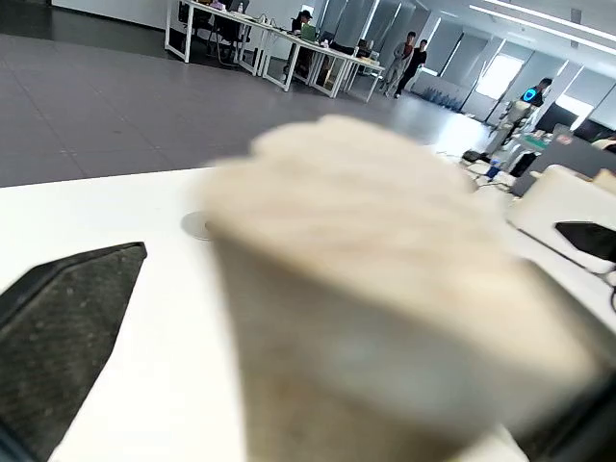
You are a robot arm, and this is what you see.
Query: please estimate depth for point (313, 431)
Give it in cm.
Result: 6.7 centimetres
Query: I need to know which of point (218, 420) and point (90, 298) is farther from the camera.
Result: Point (218, 420)
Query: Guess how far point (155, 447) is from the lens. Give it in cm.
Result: 20.0 centimetres
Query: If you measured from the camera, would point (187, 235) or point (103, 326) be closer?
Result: Point (103, 326)
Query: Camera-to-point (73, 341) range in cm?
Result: 6.1 centimetres
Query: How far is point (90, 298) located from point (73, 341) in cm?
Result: 1.1 centimetres
